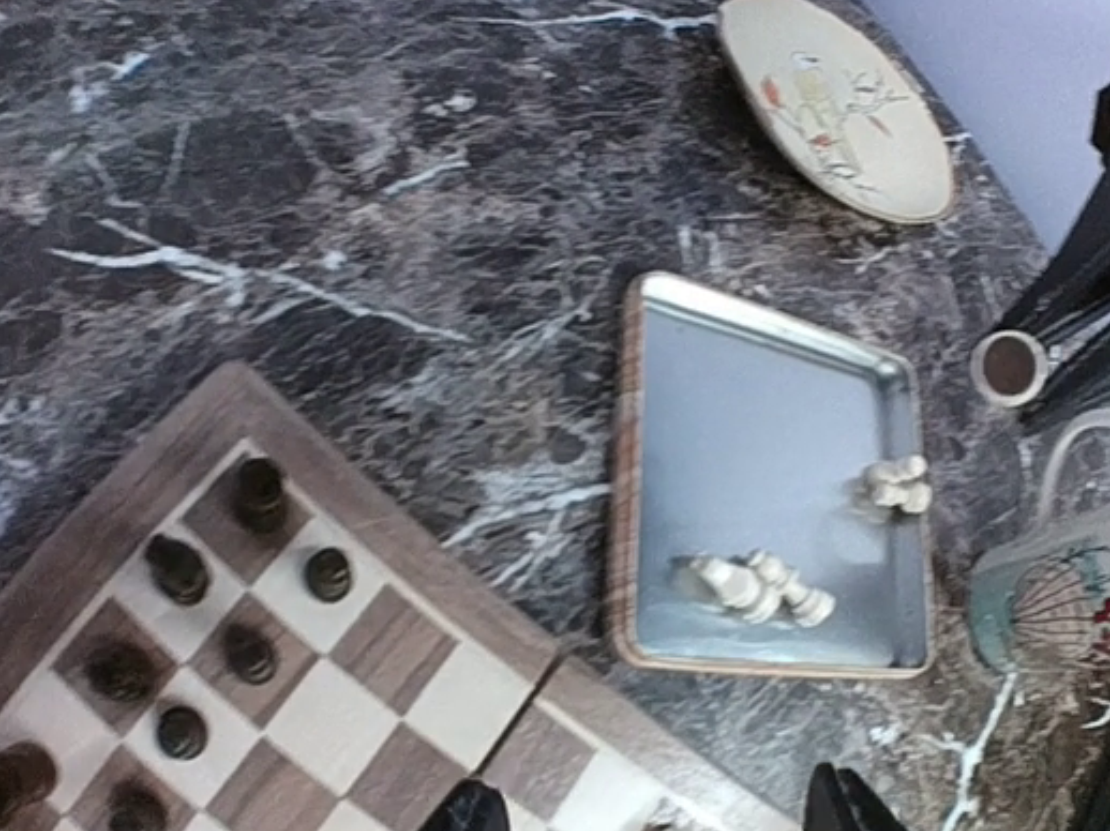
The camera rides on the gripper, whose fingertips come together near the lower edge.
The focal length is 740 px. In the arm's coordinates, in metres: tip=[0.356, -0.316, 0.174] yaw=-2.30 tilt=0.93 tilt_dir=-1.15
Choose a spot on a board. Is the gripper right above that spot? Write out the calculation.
Board: at (414, 684)
Spot straight below the gripper: (444, 756)
Offset right in the image ~ -0.010 m
Offset up in the image ~ 0.022 m
Image right, in the arm's axes = (cos(yaw), sin(yaw)) = (cos(-2.30), sin(-2.30)) = (-0.666, -0.746)
Image up, in the arm's axes = (-sin(yaw), cos(yaw)) = (0.746, -0.666)
Move = offset right * image right + offset up * image up = -0.010 * (-0.666, -0.746) + 0.022 * (0.746, -0.666) = (0.023, -0.007) m
Target = tip + move = (0.356, -0.316) + (0.023, -0.007) = (0.379, -0.323) m
Length of the move = sqrt(0.023**2 + (-0.007)**2) = 0.024 m
Lined up (within 0.02 m)? 0.024 >= 0.02, so no
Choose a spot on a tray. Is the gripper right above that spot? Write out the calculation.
Tray: at (753, 412)
Spot straight below the gripper: (444, 756)
Offset right in the image ~ 0.139 m
Offset up in the image ~ 0.150 m
Image right, in the arm's axes = (cos(yaw), sin(yaw)) = (cos(-2.30), sin(-2.30)) = (-0.666, -0.746)
Image up, in the arm's axes = (-sin(yaw), cos(yaw)) = (0.746, -0.666)
Move = offset right * image right + offset up * image up = 0.139 * (-0.666, -0.746) + 0.150 * (0.746, -0.666) = (0.019, -0.204) m
Target = tip + move = (0.356, -0.316) + (0.019, -0.204) = (0.375, -0.520) m
Length of the move = sqrt(0.019**2 + (-0.204)**2) = 0.205 m
Lined up (within 0.02 m)? 0.205 >= 0.02, so no
